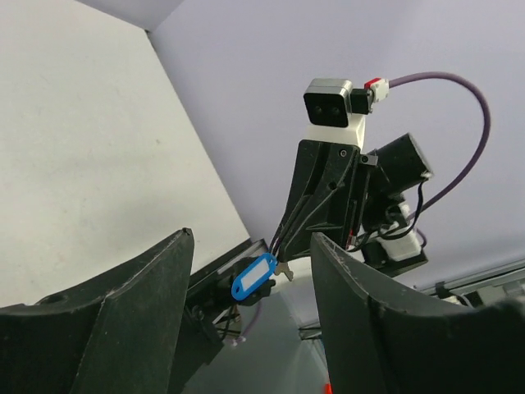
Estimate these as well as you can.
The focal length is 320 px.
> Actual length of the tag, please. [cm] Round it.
Approx. 5 centimeters.
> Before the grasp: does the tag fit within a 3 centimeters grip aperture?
Yes.
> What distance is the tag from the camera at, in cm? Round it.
Approx. 25 centimeters.
